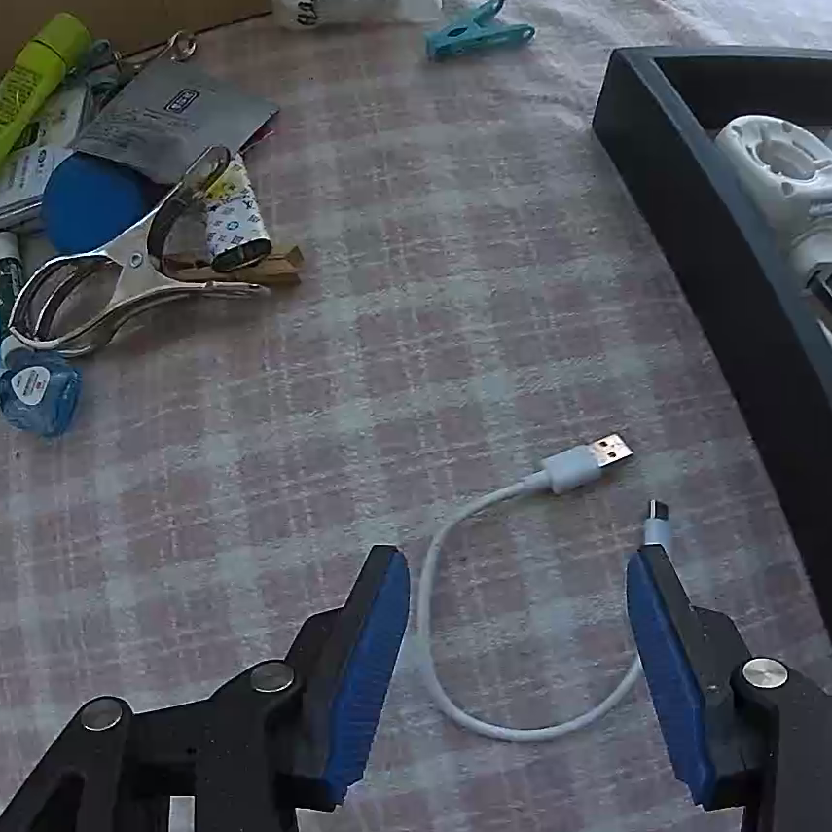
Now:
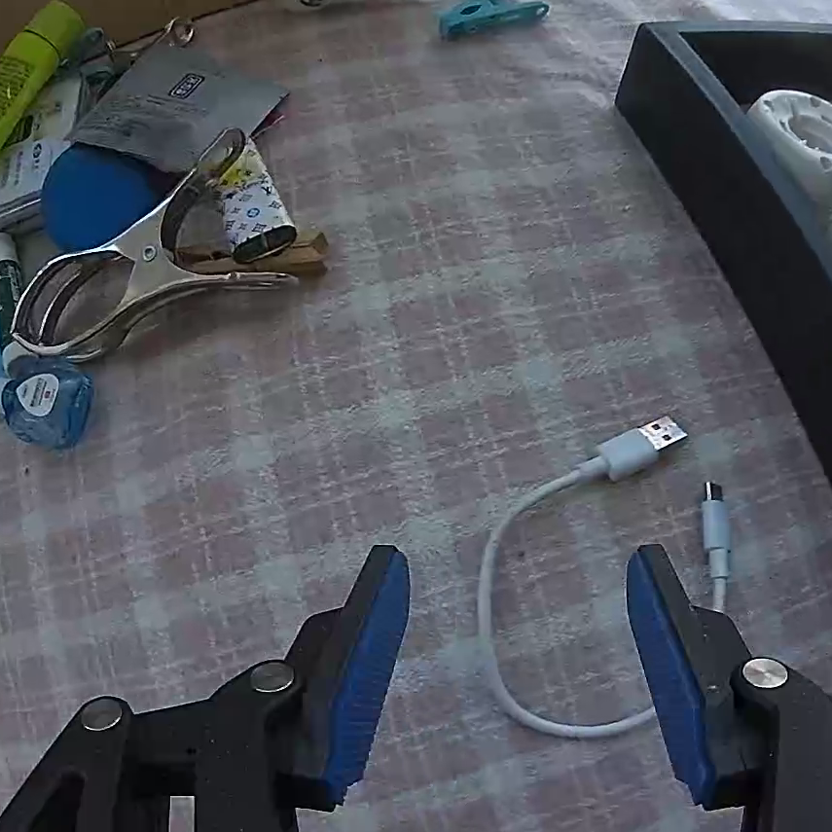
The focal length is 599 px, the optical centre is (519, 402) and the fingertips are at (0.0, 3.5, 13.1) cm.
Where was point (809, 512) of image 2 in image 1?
[756, 535]
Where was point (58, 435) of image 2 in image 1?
[47, 424]
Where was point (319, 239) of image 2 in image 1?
[294, 253]
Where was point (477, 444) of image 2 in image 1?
[428, 452]
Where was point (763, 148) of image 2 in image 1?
[726, 173]
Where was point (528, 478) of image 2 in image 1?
[475, 487]
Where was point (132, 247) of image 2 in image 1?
[121, 253]
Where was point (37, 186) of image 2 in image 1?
[40, 190]
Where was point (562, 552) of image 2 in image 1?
[504, 560]
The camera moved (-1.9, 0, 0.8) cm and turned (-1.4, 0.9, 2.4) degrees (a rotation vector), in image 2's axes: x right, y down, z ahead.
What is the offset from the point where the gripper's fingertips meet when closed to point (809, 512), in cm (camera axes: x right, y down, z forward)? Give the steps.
Same point in image 1: (756, 535)
Lens distortion: too large to triangulate
Estimated depth ≈ 19.2 cm
Right of the camera ≈ 10.3 cm
Down from the camera ≈ 3.9 cm
From the fingertips = (right, down, depth) - fingertips = (10.3, 3.9, 19.2) - (0.0, 3.5, 13.1) = (10.3, 0.4, 6.1) cm
Would closing now pinch that exact spot? no
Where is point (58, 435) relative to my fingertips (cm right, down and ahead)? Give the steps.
Same point in image 1: (47, 424)
Lens distortion: too large to triangulate
Estimated depth ≈ 15.7 cm
Right of the camera ≈ -15.4 cm
Down from the camera ≈ 1.1 cm
From the fingertips = (right, down, depth) - fingertips = (-15.4, 1.1, 15.7) - (0.0, 3.5, 13.1) = (-15.4, -2.4, 2.6) cm
Would closing now pinch that exact spot? no
